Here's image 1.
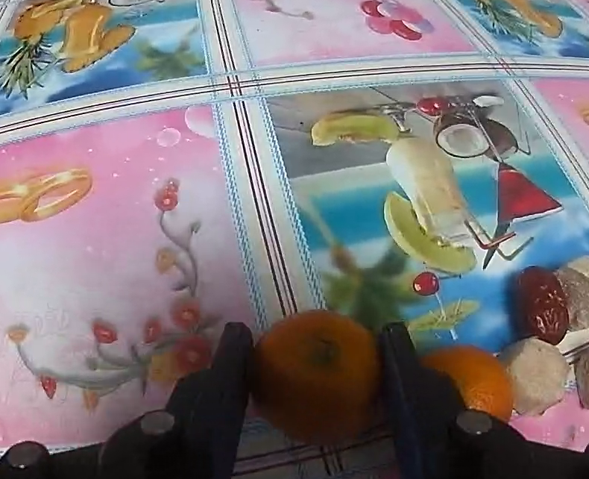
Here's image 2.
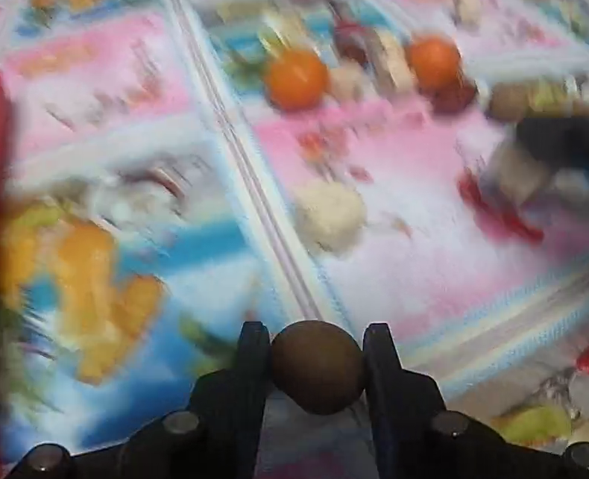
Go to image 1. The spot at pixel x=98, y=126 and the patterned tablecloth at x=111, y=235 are 5.4cm apart.
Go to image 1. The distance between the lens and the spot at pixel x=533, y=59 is 22.1cm.
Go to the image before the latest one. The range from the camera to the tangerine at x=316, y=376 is 10.2cm.
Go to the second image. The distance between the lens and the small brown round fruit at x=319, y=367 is 10.7cm.
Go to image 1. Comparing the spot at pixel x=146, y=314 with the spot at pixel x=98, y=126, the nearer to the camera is the spot at pixel x=146, y=314.
